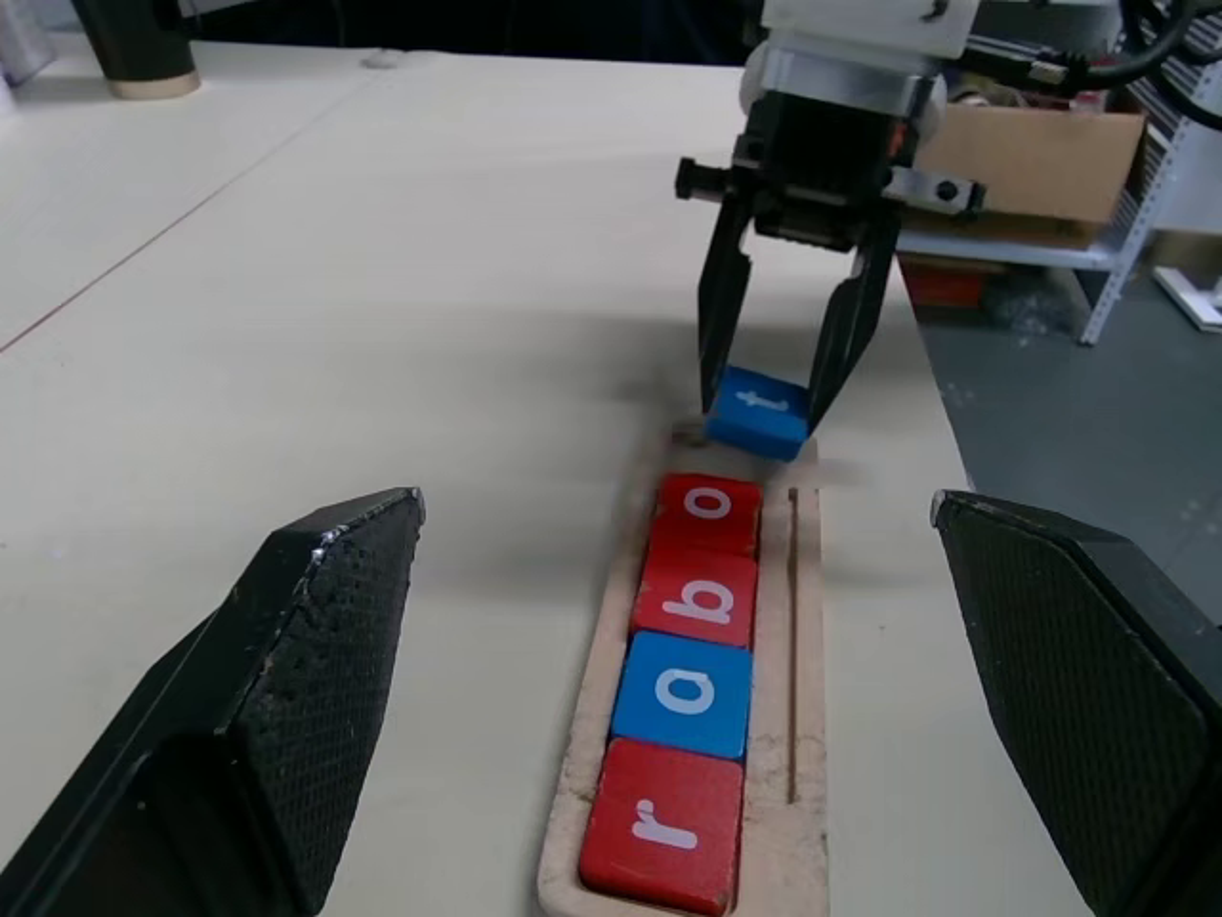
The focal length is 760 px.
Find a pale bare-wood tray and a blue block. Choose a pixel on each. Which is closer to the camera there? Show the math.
Pale bare-wood tray: at (783, 864), depth ≈ 16.1 cm
Blue block: at (684, 688), depth ≈ 18.7 cm
Comparison: 16.1 < 18.7
Closer: pale bare-wood tray
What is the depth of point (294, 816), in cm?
6.5
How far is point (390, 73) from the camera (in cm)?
67.1
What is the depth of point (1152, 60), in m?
0.19
